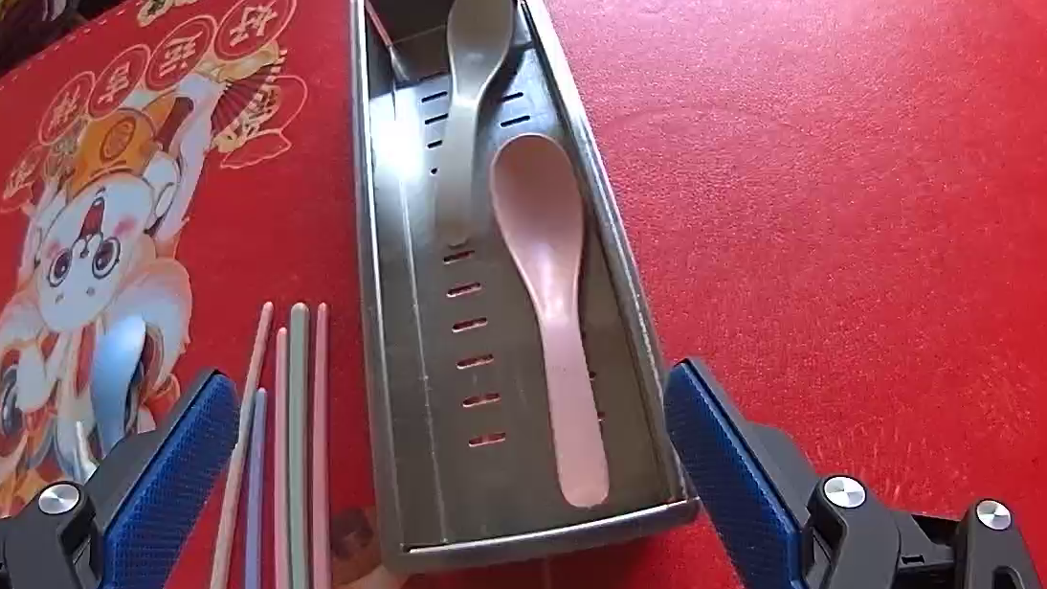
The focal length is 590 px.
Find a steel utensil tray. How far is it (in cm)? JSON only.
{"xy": [623, 283], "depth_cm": 18.4}
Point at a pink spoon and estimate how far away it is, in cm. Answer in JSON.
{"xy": [546, 283], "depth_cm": 22.0}
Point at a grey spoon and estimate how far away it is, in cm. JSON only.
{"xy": [474, 82], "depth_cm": 28.2}
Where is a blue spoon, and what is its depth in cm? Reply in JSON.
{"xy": [116, 379], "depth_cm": 26.4}
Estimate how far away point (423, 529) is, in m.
0.180
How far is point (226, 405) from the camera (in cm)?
10.8
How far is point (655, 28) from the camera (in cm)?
28.5
